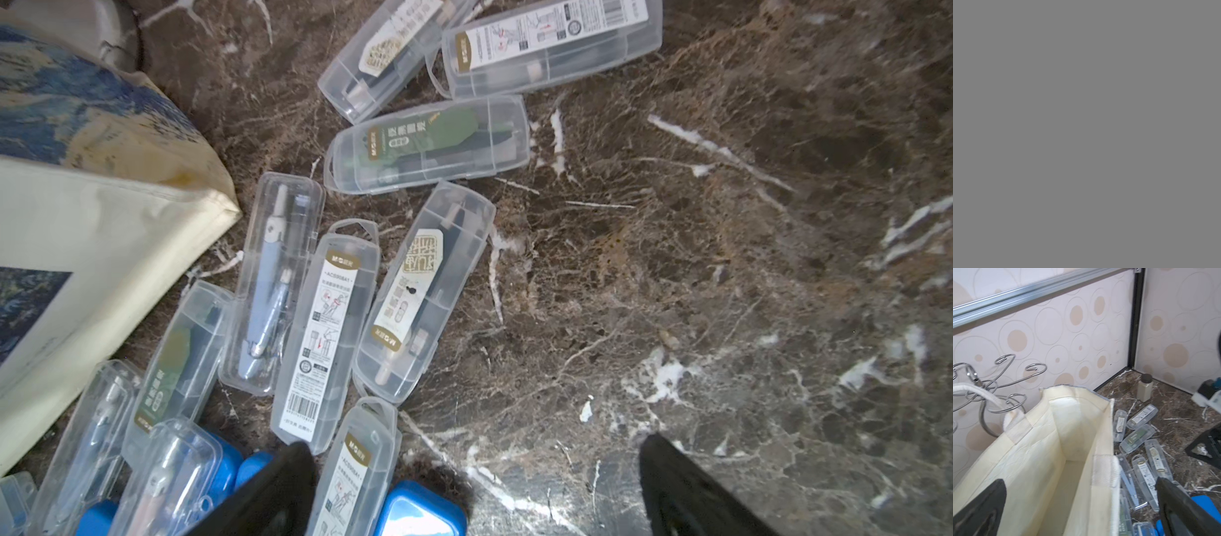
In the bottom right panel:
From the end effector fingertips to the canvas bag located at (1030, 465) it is 9.2 inches.
